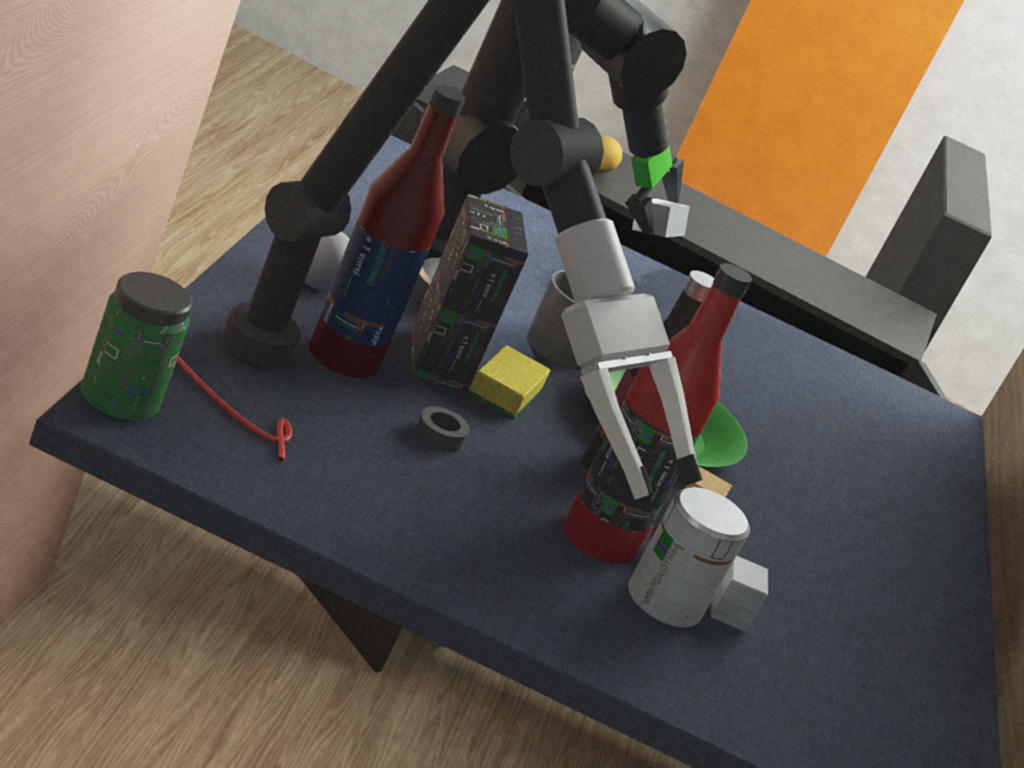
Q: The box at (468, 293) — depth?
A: 1.72 m from the camera.
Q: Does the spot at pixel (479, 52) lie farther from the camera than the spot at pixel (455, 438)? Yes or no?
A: yes
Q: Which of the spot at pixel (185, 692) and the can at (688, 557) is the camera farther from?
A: The spot at pixel (185, 692) is more distant.
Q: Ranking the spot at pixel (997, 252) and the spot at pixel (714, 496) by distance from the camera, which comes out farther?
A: The spot at pixel (997, 252) is deeper.
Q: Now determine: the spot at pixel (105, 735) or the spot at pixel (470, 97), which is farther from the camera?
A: The spot at pixel (105, 735), it's more distant.
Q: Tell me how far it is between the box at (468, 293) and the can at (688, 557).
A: Somewhere around 0.37 m.
